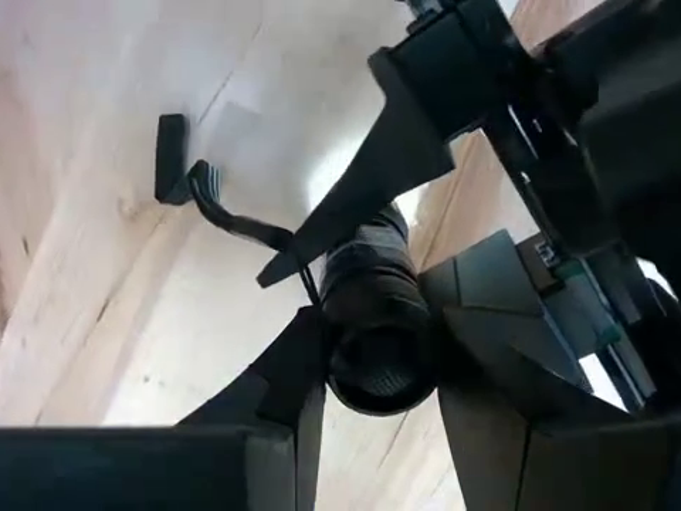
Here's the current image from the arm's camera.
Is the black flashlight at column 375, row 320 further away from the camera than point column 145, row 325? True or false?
false
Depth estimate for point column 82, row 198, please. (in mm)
198 millimetres
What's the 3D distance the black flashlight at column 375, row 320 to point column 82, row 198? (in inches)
6.4 inches
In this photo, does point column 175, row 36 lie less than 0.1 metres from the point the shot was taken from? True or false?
false
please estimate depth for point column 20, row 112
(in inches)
7.5 inches
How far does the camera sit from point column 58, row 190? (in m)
0.196 metres
